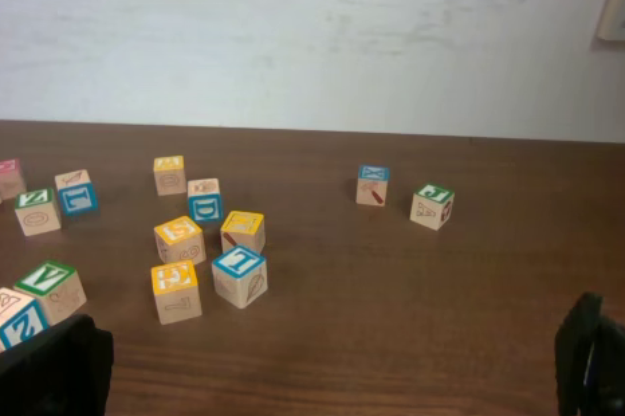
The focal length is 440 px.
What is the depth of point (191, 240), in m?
0.36
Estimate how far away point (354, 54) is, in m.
0.57
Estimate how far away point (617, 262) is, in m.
0.39
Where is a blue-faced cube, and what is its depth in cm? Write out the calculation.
Position in the image: (78, 199)
Edge pixels: (70, 172), (80, 212)
Apparent size = √((80 - 70)² + (212 - 172)²) = 41 px
Physical size ≈ 4.2 cm
Depth = focal length · physical size / apparent size = 440 · 4.2 / 41 = 45.1 cm
